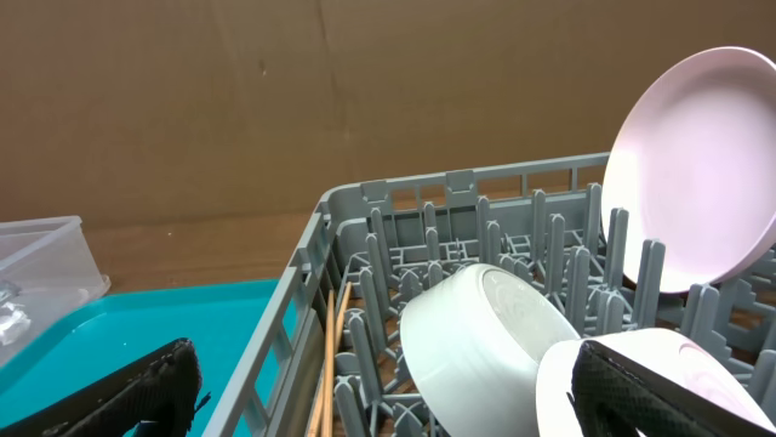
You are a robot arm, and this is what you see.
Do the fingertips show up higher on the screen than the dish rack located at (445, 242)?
No
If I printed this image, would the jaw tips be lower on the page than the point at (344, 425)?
No
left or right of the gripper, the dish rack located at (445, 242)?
Right
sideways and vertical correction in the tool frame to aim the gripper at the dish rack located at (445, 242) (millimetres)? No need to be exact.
Right: 68 mm, down: 146 mm
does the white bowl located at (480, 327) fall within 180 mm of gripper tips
Yes
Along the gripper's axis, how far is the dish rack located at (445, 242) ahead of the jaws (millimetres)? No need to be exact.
Approximately 334 mm
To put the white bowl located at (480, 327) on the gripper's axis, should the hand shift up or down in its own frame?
Down
